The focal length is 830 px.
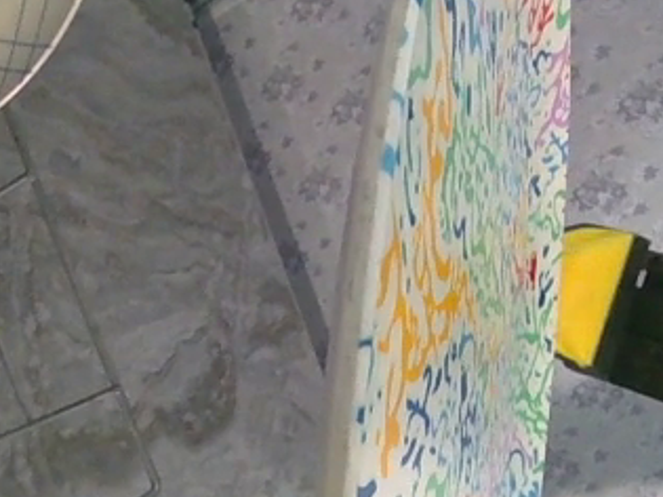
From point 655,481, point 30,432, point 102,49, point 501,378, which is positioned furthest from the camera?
point 655,481

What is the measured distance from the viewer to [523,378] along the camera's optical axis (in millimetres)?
217

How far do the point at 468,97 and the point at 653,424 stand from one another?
2.263ft

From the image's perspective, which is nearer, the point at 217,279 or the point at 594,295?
the point at 594,295

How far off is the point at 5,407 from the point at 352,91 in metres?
0.506

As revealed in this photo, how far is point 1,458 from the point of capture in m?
0.466

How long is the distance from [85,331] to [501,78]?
0.451 metres

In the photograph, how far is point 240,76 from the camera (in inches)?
36.23

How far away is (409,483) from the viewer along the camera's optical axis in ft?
0.404

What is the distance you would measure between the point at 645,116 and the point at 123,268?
466 millimetres

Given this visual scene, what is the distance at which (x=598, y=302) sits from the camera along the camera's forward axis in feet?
1.114

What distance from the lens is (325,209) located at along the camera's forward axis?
886 millimetres

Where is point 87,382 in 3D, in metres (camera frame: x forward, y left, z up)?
(0.545, 0.164, -0.090)

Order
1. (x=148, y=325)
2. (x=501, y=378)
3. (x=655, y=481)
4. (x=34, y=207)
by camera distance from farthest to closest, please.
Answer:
(x=655, y=481)
(x=148, y=325)
(x=34, y=207)
(x=501, y=378)

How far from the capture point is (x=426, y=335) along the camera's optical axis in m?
0.128

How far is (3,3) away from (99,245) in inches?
10.23

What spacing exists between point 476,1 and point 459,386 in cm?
6.9

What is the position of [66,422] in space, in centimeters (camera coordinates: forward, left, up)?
(51.6, 17.0, -11.1)

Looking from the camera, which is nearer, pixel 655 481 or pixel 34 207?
pixel 34 207

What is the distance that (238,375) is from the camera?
2.262 feet

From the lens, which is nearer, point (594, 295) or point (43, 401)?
point (594, 295)

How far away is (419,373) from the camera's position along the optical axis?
0.125 metres

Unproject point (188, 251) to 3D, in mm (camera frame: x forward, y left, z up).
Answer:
(695, 121, -3)
